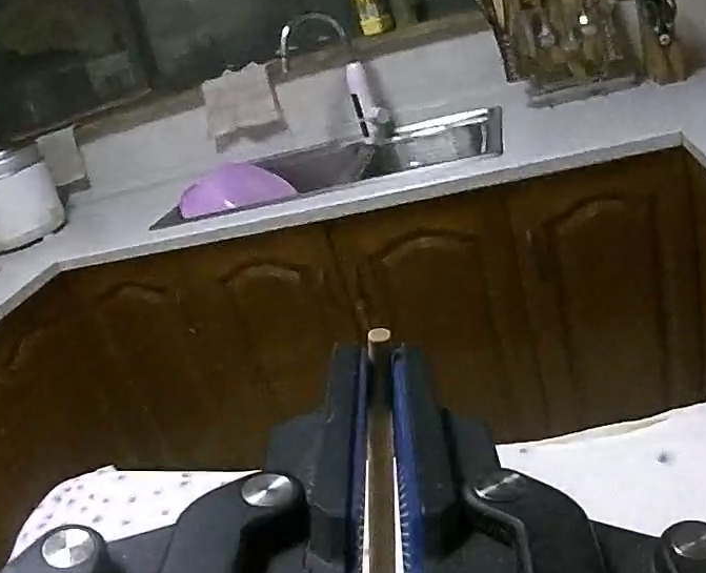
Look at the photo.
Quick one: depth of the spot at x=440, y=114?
164 cm
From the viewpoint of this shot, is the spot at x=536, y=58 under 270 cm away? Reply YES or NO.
YES
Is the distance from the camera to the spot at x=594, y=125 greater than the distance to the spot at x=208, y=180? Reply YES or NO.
NO
